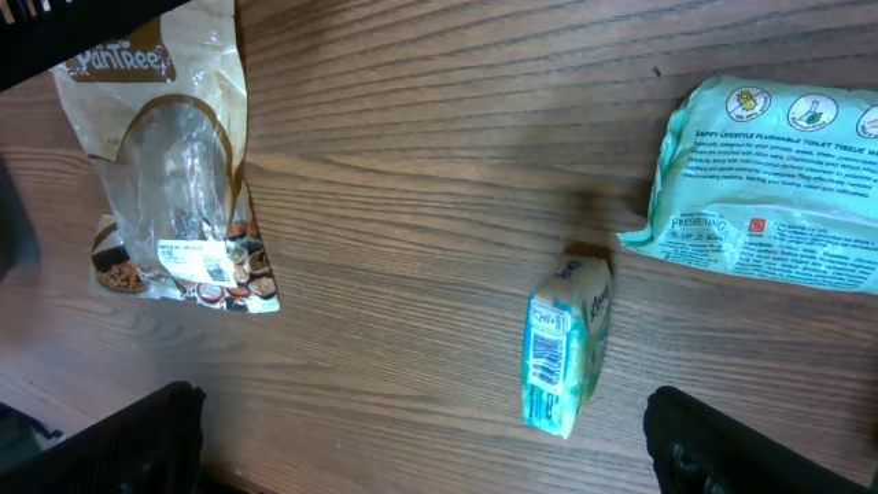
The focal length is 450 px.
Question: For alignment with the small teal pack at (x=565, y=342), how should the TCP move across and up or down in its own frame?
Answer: The alignment correction needed for the small teal pack at (x=565, y=342) in the gripper's own frame is 2.1 inches right and 1.7 inches down.

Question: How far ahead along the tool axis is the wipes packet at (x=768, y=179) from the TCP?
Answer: The axial distance from the jaws to the wipes packet at (x=768, y=179) is 3.4 inches.

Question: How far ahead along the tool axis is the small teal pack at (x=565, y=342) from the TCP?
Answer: The axial distance from the jaws to the small teal pack at (x=565, y=342) is 3.2 inches.

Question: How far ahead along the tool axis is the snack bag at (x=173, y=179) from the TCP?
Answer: The axial distance from the jaws to the snack bag at (x=173, y=179) is 8.5 inches.

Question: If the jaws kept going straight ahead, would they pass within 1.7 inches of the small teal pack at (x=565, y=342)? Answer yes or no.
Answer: no

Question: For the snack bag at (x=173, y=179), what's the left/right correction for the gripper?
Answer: To line the gripper up with the snack bag at (x=173, y=179), it needs to move 7.0 inches left.

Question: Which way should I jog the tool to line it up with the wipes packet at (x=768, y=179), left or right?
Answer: In the photo, the wipes packet at (x=768, y=179) is found to the right of the gripper.

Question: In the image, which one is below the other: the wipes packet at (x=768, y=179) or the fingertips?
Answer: The fingertips appear below the wipes packet at (x=768, y=179) in the image.

